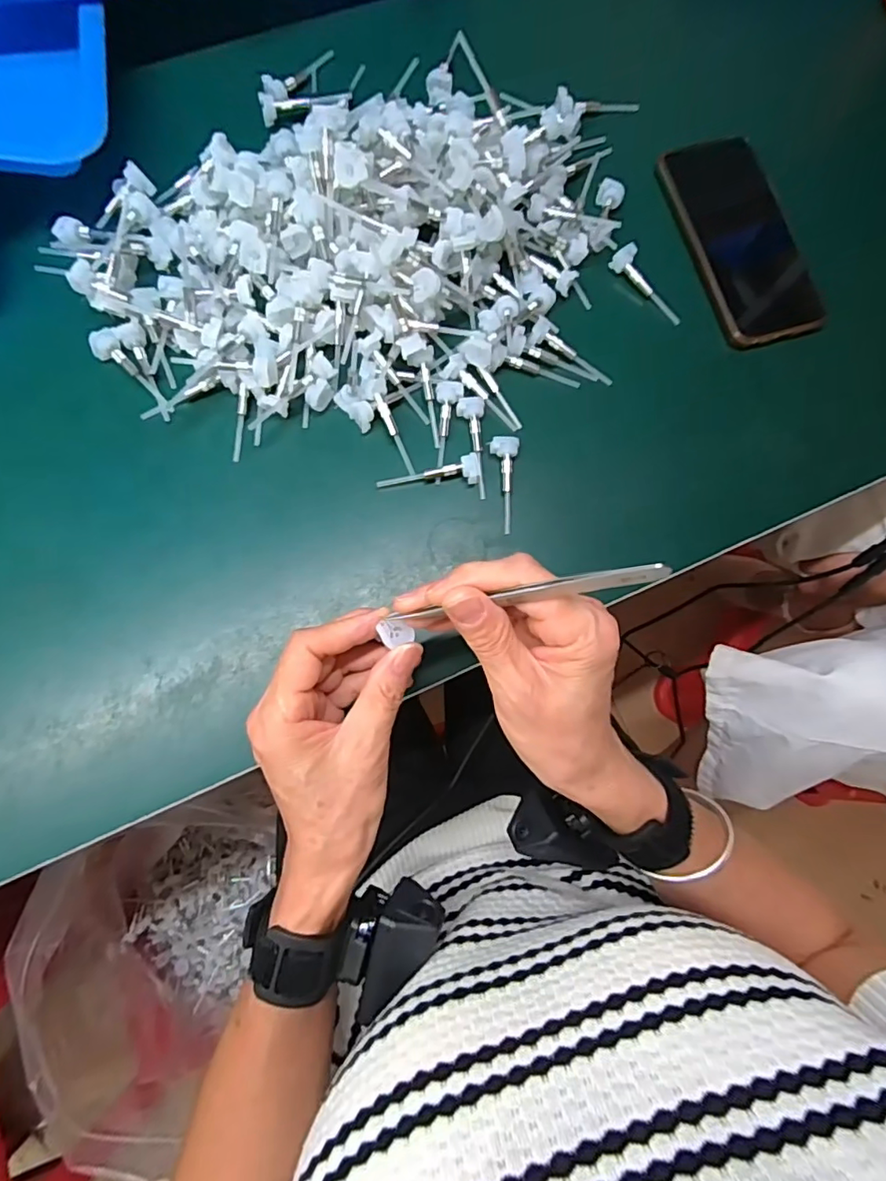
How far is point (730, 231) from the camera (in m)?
0.399
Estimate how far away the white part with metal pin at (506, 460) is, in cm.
35.8
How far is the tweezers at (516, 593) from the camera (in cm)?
23.9
